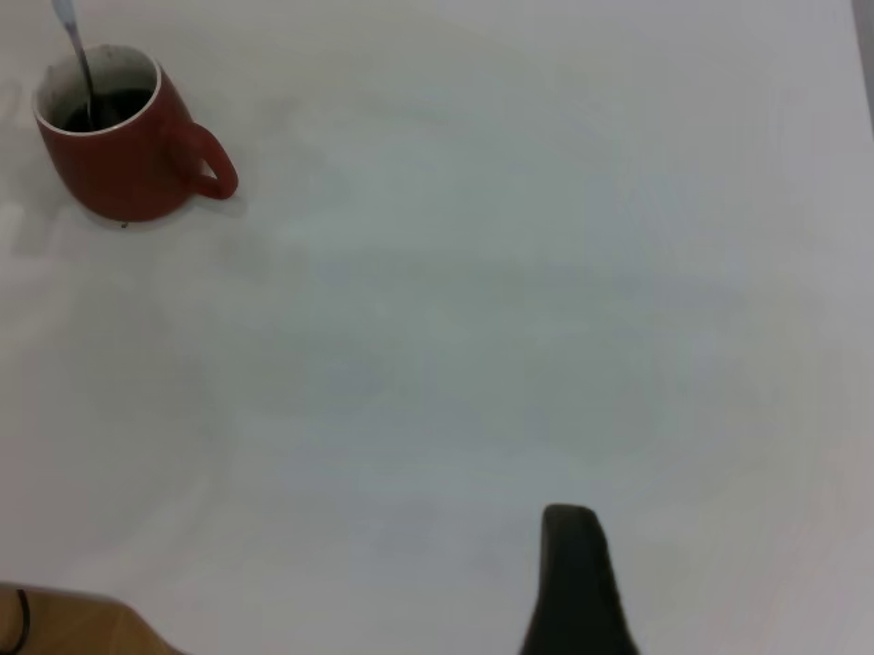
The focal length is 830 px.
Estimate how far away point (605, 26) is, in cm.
66.0
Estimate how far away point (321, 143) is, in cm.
60.5
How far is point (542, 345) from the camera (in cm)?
52.4
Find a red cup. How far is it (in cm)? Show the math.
Pixel: (124, 157)
Endpoints: (59, 174), (186, 107)
Size in pixels = √((186 - 59)² + (174 - 107)²) = 144 px
Real size ≈ 9.4 cm
Depth = focal length · real size / size in pixels = 830 · 9.4 / 144 = 54.2 cm
